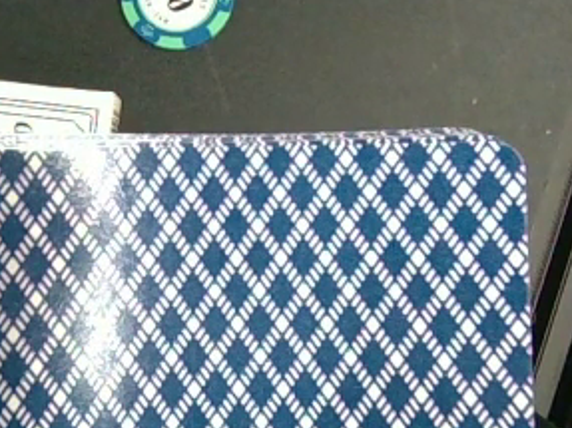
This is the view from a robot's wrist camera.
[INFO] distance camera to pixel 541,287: 28 centimetres.
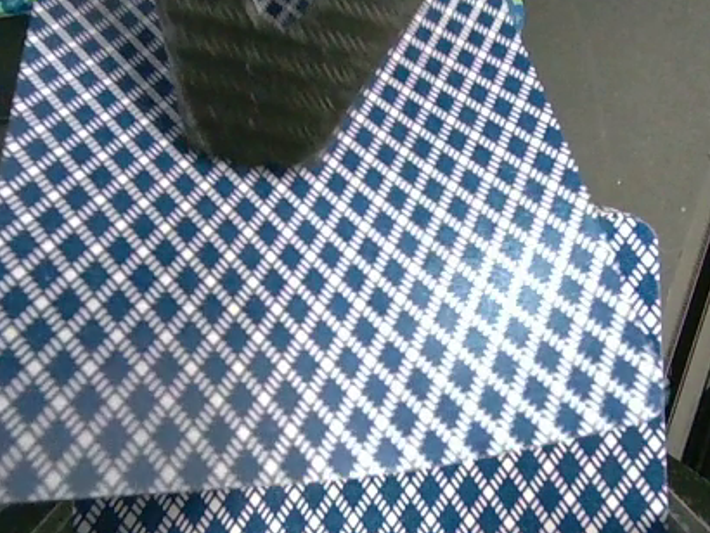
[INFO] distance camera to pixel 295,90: 7 centimetres.
